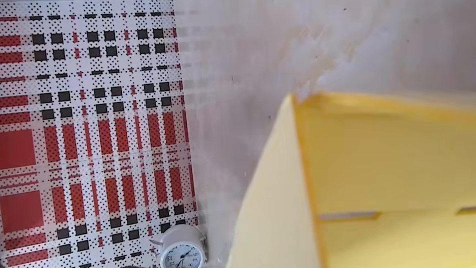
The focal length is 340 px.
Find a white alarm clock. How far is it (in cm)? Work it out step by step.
Position in the image: (181, 253)
Edges: (160, 249), (204, 249)
Size in pixels = 204 - 160 = 44 px
Actual size ≈ 7.9 cm
Distance = focal length × actual size / size in pixels = 340 × 7.9 / 44 = 61.0 cm
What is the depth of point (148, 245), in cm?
73.1
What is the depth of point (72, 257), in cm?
68.4
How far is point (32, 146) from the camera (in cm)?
66.6
